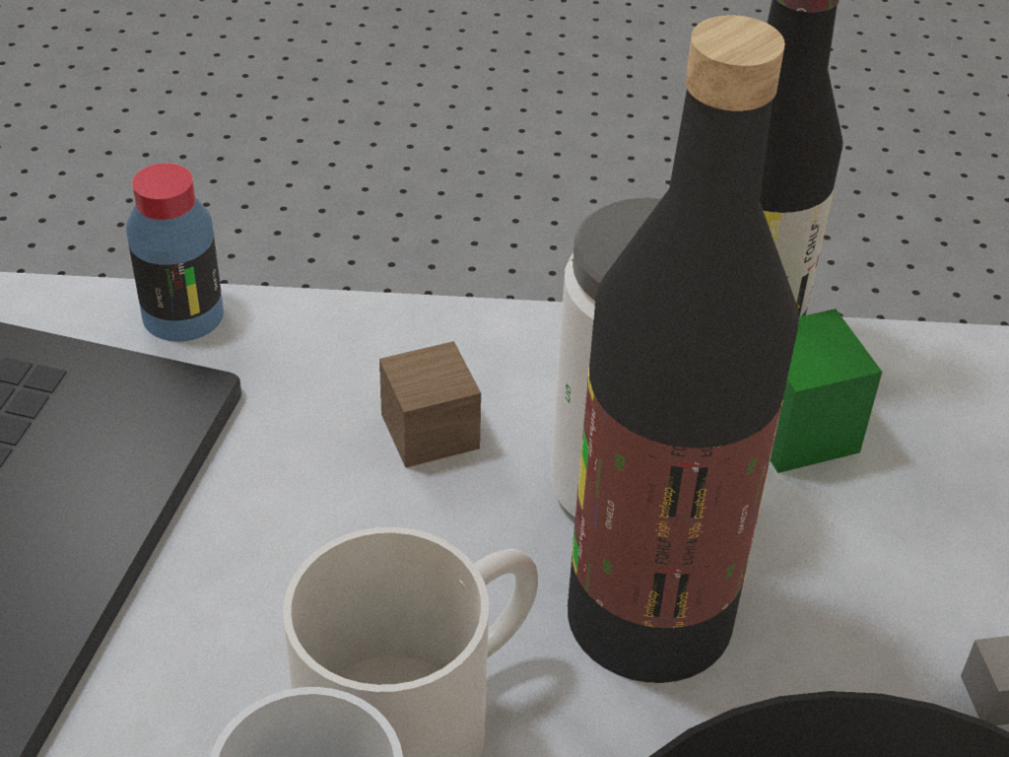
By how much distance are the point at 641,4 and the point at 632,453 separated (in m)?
2.04

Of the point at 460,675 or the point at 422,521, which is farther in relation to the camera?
the point at 422,521

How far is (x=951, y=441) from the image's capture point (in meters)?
0.79

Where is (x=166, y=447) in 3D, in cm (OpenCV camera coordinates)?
(-16.5, 3.4, 75.9)

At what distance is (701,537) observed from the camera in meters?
0.62

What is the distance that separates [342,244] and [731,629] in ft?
4.72

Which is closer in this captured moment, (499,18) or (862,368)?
(862,368)

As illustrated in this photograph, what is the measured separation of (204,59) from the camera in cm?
237.3

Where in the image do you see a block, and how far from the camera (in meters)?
(825, 394), 0.744 meters

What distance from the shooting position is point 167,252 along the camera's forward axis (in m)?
0.79

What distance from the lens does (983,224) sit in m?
2.13

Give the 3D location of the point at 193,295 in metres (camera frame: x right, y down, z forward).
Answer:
(-0.162, -0.043, 0.813)

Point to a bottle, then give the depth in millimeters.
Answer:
[686,382], 556 millimeters

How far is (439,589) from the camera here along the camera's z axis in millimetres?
642

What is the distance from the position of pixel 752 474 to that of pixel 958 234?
1618mm

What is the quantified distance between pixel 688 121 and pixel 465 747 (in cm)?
26.9

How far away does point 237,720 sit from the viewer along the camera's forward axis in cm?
54.7

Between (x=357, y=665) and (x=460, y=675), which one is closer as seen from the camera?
(x=460, y=675)

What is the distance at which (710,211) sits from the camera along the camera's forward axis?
1.738 ft
